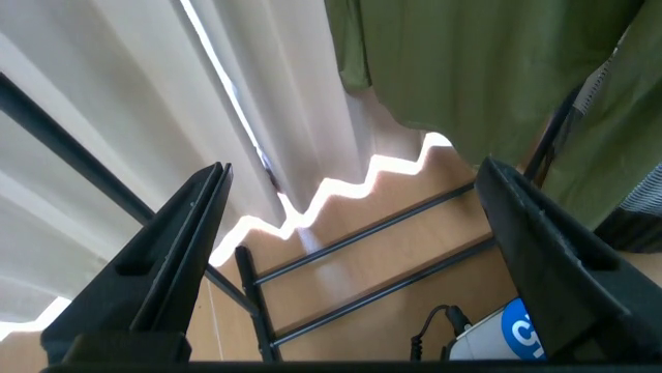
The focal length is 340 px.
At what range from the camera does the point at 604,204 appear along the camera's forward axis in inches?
14.57

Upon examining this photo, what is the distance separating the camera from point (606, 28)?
289mm

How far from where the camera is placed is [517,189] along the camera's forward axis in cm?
13.6

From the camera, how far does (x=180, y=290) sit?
0.351ft

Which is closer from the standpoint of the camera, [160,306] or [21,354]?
[160,306]

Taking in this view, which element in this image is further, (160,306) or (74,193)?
(74,193)

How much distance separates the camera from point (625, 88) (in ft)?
0.930

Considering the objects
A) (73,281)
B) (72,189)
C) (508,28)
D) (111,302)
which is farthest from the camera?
(73,281)

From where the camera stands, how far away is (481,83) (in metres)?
0.414

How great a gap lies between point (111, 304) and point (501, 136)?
1.519ft

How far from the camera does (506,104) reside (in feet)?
1.291

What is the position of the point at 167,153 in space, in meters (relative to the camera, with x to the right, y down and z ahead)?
(-0.324, -0.065, 0.676)

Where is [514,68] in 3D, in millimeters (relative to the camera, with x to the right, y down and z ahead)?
(196, -124, 356)

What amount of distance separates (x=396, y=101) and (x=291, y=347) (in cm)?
58.7

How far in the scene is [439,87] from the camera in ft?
1.599

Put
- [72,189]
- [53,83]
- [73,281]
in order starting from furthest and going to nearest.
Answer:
[73,281]
[72,189]
[53,83]

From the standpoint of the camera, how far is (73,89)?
497 mm

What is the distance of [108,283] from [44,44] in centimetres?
52.2

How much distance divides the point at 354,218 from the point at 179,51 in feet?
1.916

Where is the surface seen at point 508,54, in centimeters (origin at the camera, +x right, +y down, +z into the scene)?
(18.8, -13.8, 35.4)

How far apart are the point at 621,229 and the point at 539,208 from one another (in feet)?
2.630

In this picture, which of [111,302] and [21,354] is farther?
[21,354]

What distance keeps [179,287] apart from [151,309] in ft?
0.048
